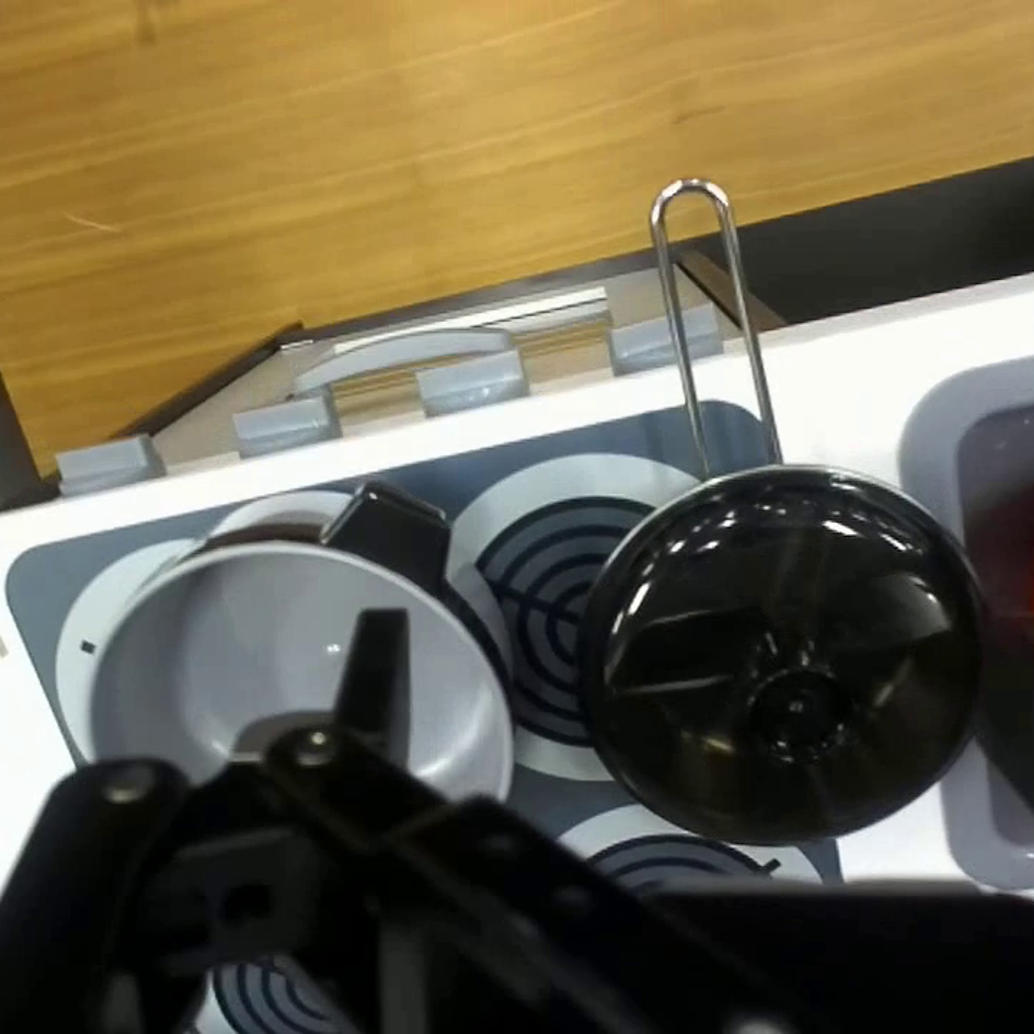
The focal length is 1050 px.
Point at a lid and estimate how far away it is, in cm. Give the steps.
Pixel: (781, 651)
Edges: (780, 467), (780, 840)
Span in pixels = 840 − 467 = 373 px
True span ≈ 11.4 cm
Depth = focal length × true span ÷ span in pixels = 1050 × 11.4 ÷ 373 = 32.1 cm
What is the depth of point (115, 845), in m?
0.098
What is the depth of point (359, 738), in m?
0.120
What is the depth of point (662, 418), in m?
0.317
